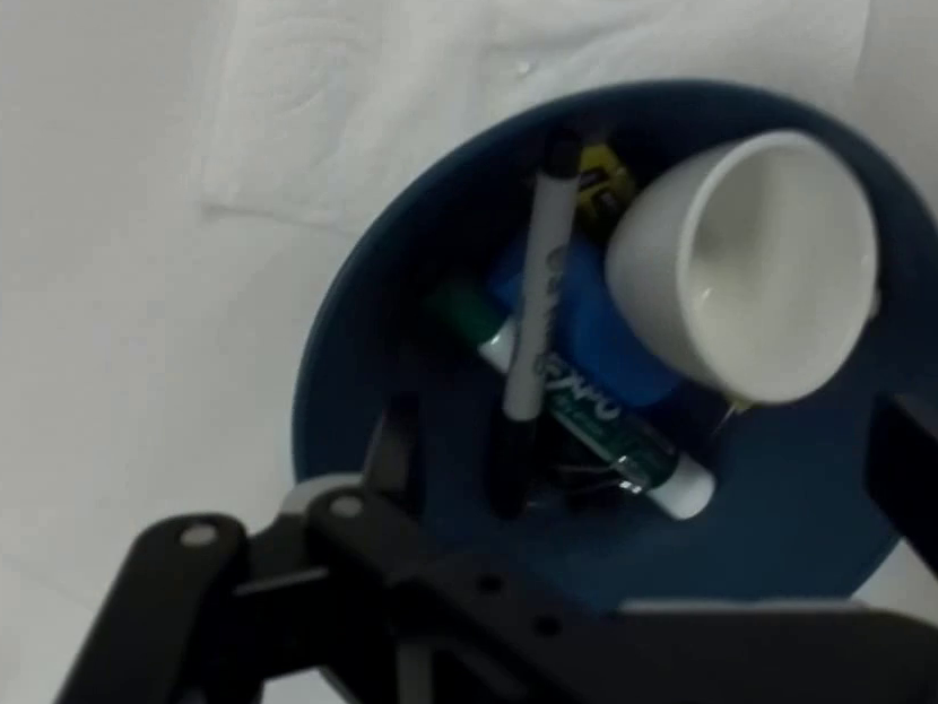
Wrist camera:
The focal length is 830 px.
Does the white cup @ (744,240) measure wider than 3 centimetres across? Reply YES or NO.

YES

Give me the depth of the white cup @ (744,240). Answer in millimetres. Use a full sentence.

In this image, the depth of the white cup @ (744,240) is roughly 200 millimetres.

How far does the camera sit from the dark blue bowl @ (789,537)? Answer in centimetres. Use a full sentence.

From the lens, the dark blue bowl @ (789,537) is about 24.7 centimetres away.

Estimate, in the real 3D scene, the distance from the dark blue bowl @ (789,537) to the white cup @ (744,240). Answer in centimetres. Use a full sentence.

Measured point to point, the dark blue bowl @ (789,537) and the white cup @ (744,240) are 10.0 centimetres apart.

